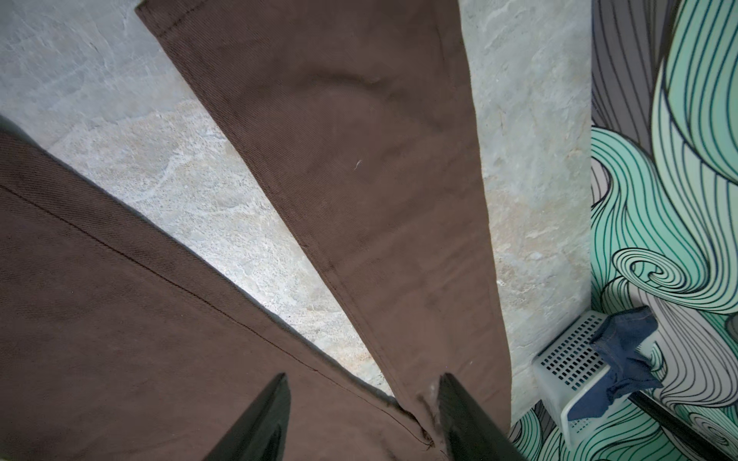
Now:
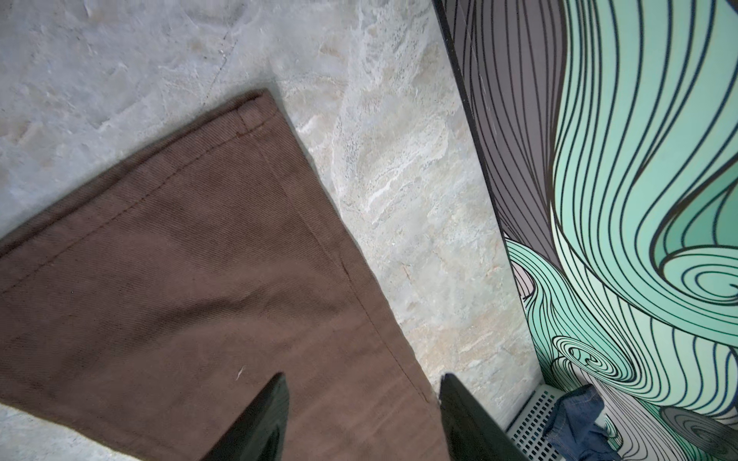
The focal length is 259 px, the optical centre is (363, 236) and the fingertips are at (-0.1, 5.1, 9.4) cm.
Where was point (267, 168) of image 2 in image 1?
out of view
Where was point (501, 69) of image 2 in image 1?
out of view
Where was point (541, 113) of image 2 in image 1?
out of view
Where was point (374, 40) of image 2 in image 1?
out of view
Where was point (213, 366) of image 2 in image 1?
[340, 146]
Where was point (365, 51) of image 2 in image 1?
out of view
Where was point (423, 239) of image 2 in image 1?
[523, 87]
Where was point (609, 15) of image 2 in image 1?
out of view
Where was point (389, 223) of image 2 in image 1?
[498, 53]
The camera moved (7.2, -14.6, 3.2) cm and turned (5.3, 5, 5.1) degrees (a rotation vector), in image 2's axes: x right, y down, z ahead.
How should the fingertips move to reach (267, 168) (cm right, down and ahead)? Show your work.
In image 1: out of view, so can't triangulate
Depth ≈ 18.1 cm
Right of the camera ≈ -6.7 cm
Down from the camera ≈ -4.5 cm
Offset = (right, down, depth) - fingertips = (-6.7, -4.5, 18.1) - (-0.1, 5.1, 9.4) = (-6.6, -9.6, 8.7) cm
If I closed now, would that point be between the fingertips? no
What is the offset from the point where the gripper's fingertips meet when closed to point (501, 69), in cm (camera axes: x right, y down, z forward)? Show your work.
In image 1: out of view, so can't triangulate
Depth ≈ 23.5 cm
Right of the camera ≈ 12.5 cm
Down from the camera ≈ -14.2 cm
Offset = (right, down, depth) - fingertips = (12.5, -14.2, 23.5) - (-0.1, 5.1, 9.4) = (12.6, -19.3, 14.1) cm
If I closed now, would that point be between the fingertips? no
